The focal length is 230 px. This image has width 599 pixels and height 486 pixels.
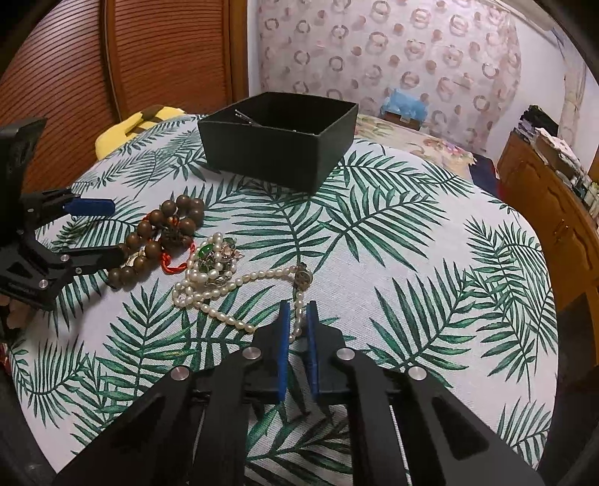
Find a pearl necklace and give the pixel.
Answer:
(210, 292)

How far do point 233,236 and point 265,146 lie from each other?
79 millimetres

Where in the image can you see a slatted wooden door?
[112,56]

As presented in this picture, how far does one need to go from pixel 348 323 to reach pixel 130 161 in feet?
1.184

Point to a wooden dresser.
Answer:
(543, 194)

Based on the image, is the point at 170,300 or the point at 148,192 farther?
the point at 148,192

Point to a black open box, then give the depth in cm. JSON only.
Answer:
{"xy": [277, 150], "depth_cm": 17.5}

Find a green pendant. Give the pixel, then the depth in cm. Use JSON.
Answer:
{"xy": [204, 252], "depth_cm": 14.4}

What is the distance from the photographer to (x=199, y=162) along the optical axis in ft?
0.782

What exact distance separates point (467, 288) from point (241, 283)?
16.4cm

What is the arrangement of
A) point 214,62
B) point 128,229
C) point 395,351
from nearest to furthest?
point 395,351 → point 128,229 → point 214,62

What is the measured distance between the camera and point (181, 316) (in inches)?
4.96

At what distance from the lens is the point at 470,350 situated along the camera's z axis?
0.110 meters

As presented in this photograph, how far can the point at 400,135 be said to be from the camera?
998mm

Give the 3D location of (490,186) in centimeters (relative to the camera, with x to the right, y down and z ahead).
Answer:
(90.0, -30.8, 76.6)

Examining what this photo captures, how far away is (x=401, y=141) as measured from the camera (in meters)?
0.958

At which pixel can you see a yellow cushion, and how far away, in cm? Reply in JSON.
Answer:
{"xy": [124, 131], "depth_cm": 47.2}

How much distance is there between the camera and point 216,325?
4.90 inches

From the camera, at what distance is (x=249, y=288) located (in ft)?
0.460

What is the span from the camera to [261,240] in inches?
6.48

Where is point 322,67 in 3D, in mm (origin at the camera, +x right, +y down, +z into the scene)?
(214, -1612, 1519)

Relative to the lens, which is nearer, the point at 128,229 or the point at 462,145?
the point at 128,229

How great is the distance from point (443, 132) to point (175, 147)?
2.053 metres
